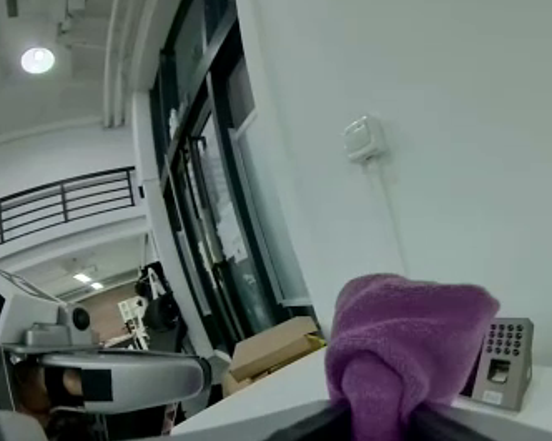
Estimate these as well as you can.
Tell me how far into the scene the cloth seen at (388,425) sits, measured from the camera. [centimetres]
6.9

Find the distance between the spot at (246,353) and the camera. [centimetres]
77.2

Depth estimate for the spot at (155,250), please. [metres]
3.974

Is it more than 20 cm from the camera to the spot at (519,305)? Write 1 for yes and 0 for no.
1

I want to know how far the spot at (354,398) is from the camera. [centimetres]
8.0

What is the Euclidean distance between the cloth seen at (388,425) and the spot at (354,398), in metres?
0.017

